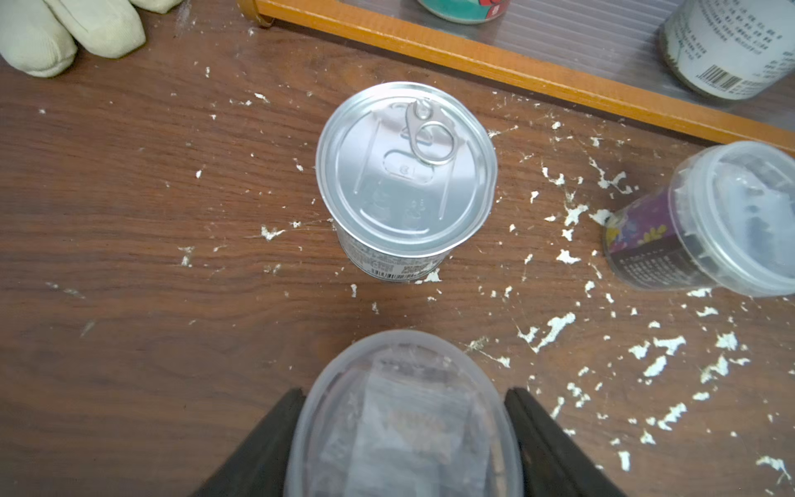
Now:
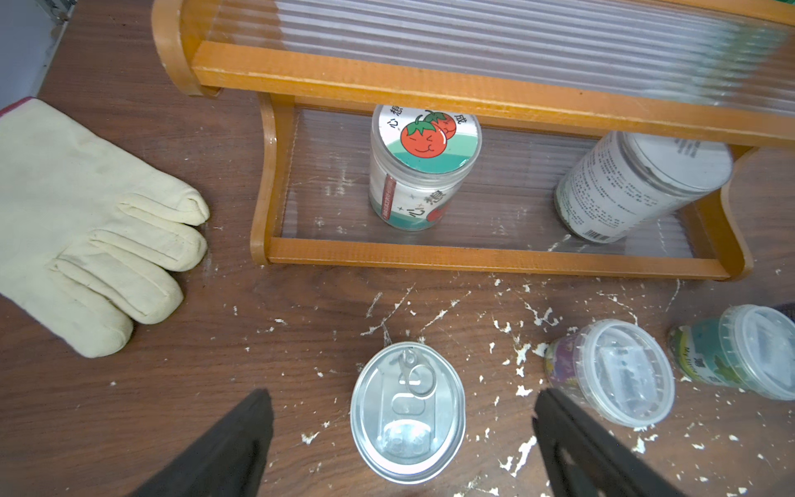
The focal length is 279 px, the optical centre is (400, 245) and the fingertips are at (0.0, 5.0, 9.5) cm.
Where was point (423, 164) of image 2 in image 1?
out of view
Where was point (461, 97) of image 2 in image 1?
out of view
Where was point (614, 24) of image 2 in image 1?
out of view
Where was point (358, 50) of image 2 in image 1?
out of view
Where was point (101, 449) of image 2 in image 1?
[12, 177]
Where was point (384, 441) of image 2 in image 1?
[363, 200]
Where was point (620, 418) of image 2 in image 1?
[745, 270]
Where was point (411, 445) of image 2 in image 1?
[405, 215]
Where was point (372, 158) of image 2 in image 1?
out of view
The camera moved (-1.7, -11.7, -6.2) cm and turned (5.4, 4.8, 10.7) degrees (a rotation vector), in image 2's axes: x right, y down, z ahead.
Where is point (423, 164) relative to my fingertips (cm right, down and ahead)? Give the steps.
Same point in image 1: out of view, so can't triangulate
Estimated depth ≈ 19.6 cm
Right of the camera ≈ 1.6 cm
Down from the camera ≈ -5.3 cm
Offset = (right, down, depth) - fingertips = (1.6, -5.3, 19.6) - (0.0, 5.0, 9.5) = (1.6, -10.3, 10.1) cm
Would closing now pinch that exact spot? no
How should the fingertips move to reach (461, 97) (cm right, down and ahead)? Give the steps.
Same point in image 1: out of view, so can't triangulate
Estimated depth ≈ 14.4 cm
Right of the camera ≈ 3.1 cm
Down from the camera ≈ -7.2 cm
Offset = (right, down, depth) - fingertips = (3.1, -7.2, 14.4) - (0.0, 5.0, 9.5) = (3.1, -12.2, 4.9) cm
Would closing now pinch that exact spot? no
